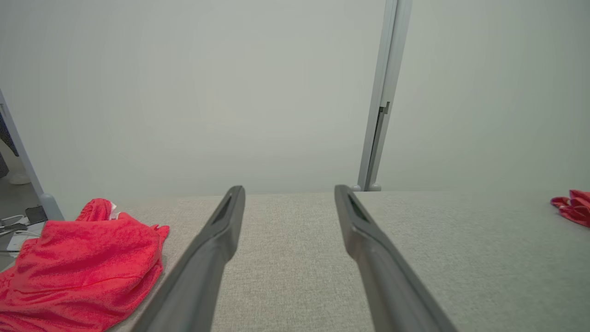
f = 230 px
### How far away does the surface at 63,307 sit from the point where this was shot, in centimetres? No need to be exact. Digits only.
16

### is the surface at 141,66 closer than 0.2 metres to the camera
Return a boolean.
False

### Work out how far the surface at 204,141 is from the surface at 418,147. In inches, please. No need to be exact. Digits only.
26

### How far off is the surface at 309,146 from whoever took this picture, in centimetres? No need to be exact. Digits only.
67

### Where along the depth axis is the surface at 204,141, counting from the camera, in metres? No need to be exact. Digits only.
0.63

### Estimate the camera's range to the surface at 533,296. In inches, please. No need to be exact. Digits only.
9

